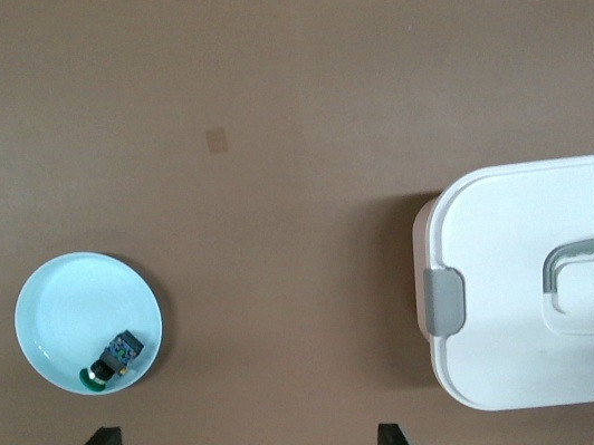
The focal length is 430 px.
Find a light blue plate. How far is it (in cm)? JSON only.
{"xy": [84, 297], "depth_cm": 55.5}
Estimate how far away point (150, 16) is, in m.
0.508
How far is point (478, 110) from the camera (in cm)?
52.7
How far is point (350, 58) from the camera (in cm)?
51.7
